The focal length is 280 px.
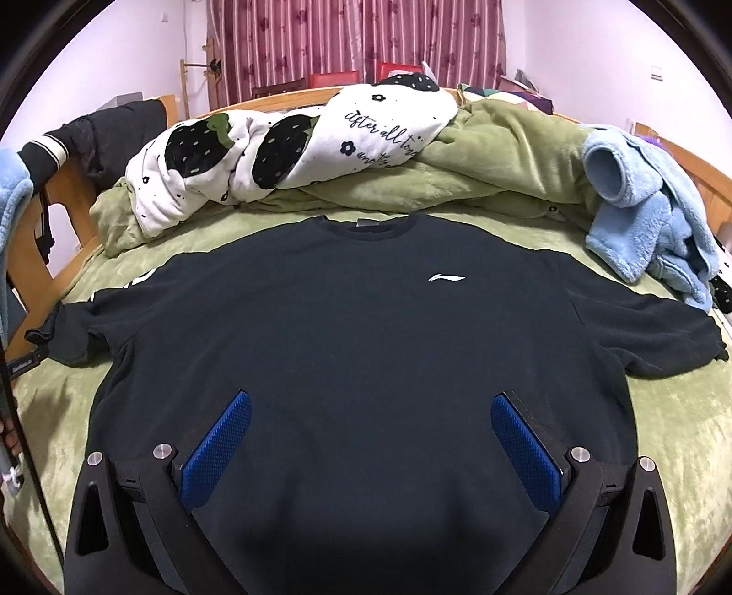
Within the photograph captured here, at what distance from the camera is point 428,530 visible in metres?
0.15

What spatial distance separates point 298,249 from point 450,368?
269 millimetres

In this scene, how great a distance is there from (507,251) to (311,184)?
0.37 metres

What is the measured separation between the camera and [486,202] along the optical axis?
0.50 meters

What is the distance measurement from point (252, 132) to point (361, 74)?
5.566 ft

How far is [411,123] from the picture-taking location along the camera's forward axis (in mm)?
419

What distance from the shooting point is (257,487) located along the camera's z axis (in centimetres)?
17.1

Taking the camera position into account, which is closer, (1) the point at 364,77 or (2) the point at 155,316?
(2) the point at 155,316

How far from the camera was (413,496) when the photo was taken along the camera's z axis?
16.9cm

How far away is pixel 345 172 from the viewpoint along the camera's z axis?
464 millimetres

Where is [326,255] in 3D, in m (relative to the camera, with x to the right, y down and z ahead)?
(-0.062, -0.077, 0.380)

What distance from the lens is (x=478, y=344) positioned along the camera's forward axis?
0.27 meters

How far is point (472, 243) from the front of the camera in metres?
0.40

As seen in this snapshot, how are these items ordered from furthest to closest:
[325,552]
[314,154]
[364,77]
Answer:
[364,77]
[314,154]
[325,552]

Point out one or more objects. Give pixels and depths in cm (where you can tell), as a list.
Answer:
- black long-sleeved sweatshirt (366, 348): 26.9 cm
- white strawberry-print blanket (293, 151): 43.4 cm
- green bed cover (677, 412)

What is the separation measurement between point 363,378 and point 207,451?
18.1 cm

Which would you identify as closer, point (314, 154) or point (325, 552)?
point (325, 552)

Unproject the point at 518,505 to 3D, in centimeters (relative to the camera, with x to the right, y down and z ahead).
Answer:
(10.9, 14.3, 15.2)
